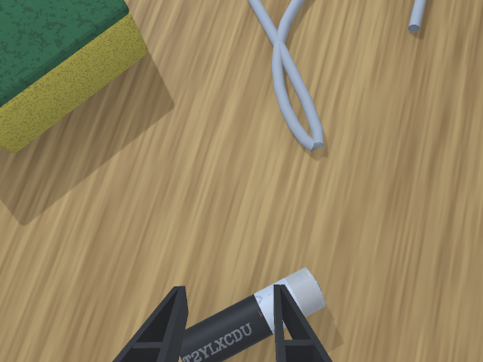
[request] From the wrist camera, does the spot at <94, 20> show up left or right of the gripper?
[reply] left
[request] From the wrist camera, does the spot at <168, 252> show up left or right of the gripper?
[reply] left
[request] From the wrist camera, does the sponge show up left or right of the gripper?
[reply] left
[request] So if I just push forward from here, do I pass within 2 cm of the battery? (Y/N)
[reply] N
[request] Am I supposed to move up or down in my camera frame to point at the sponge?
[reply] up
